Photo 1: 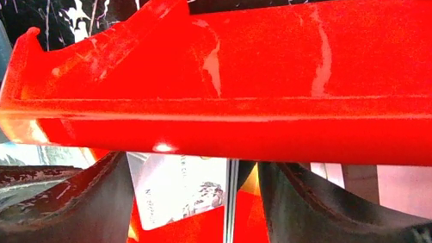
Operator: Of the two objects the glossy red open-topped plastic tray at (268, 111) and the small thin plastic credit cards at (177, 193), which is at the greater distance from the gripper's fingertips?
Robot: The glossy red open-topped plastic tray
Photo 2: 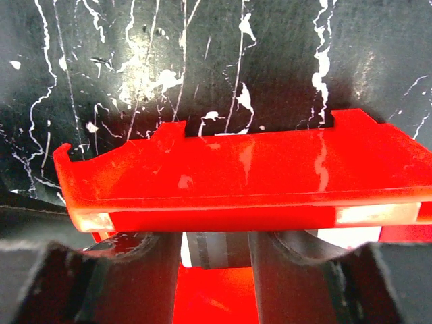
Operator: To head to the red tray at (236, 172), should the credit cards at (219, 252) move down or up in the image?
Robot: Up
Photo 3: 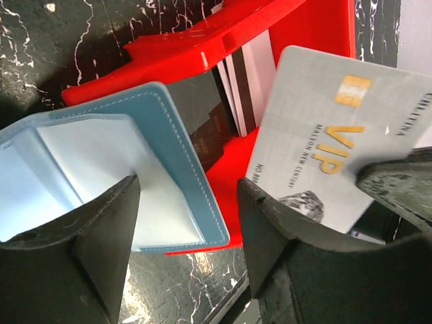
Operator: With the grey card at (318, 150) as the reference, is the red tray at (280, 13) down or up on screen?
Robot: Up
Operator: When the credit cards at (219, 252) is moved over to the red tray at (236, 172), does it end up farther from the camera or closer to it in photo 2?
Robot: Closer
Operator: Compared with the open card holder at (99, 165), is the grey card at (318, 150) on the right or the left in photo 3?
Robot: Right
